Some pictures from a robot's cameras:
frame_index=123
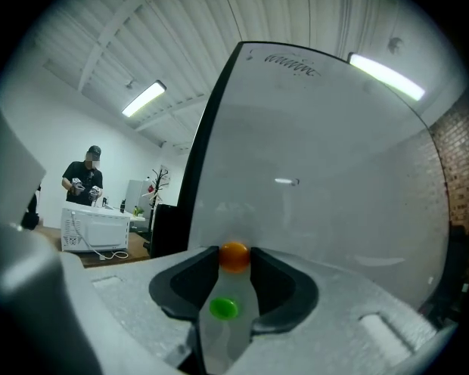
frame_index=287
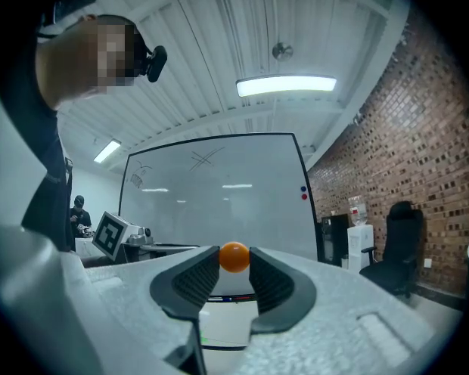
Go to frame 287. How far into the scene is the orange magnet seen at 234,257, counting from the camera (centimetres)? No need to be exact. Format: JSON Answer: {"answer_cm": 10}
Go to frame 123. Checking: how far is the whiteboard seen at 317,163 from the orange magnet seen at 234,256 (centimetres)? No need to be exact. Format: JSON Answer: {"answer_cm": 12}
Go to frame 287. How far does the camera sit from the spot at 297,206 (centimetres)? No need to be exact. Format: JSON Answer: {"answer_cm": 54}
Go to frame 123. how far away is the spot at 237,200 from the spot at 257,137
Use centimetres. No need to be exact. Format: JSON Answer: {"answer_cm": 7}
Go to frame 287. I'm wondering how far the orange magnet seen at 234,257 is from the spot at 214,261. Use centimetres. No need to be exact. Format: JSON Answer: {"answer_cm": 2}
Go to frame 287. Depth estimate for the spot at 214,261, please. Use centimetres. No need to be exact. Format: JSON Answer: {"answer_cm": 9}
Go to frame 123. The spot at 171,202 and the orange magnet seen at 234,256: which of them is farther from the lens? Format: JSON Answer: {"answer": "spot at 171,202"}
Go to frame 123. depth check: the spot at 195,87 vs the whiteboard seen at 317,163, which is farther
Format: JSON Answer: {"answer": "spot at 195,87"}
